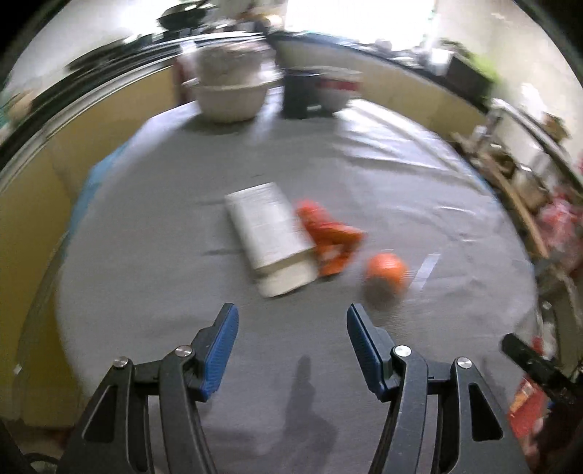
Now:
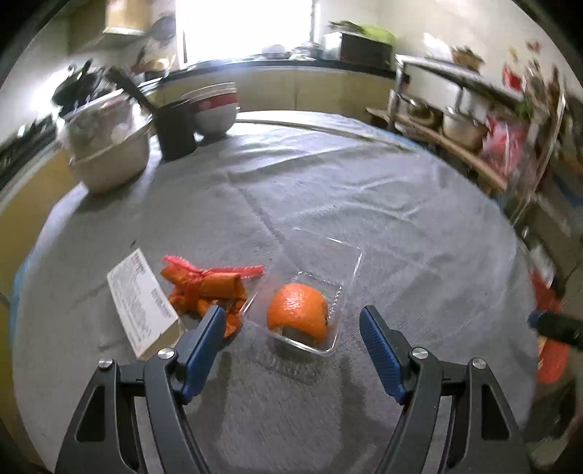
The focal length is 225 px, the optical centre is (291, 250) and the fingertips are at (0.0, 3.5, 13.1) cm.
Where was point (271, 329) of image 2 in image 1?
[367, 277]
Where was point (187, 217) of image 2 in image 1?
[307, 174]
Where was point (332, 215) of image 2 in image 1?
[414, 218]
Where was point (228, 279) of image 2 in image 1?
[351, 233]
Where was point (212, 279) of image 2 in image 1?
[340, 230]
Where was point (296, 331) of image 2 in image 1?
[386, 285]
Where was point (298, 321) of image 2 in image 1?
[393, 278]
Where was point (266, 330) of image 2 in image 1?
[360, 279]
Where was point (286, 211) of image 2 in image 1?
[384, 201]
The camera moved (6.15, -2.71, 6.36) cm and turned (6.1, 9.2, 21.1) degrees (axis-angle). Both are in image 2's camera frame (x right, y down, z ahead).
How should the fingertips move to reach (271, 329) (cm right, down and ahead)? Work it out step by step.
Same point in image 1: (367, 277)
Lens distortion: too large to triangulate
Estimated depth ≈ 13.9 cm
Right of the camera ≈ -1.3 cm
Down from the camera ≈ 5.1 cm
From the fingertips = (right, down, depth) - fingertips = (-1.3, 5.1, 13.9) - (0.0, 3.5, 13.1) = (-1.3, 1.6, 0.8) cm
Is that point where the fingertips would close? maybe
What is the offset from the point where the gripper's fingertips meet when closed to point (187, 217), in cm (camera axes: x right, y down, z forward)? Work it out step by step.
Same point in image 1: (307, 174)
Lens distortion: too large to triangulate
Estimated depth ≈ 23.7 cm
Right of the camera ≈ -12.0 cm
Down from the camera ≈ -3.8 cm
From the fingertips = (right, down, depth) - fingertips = (-12.0, -3.8, 23.7) - (0.0, 3.5, 13.1) = (-12.0, -7.3, 10.6) cm
Is that point where the fingertips would close? no
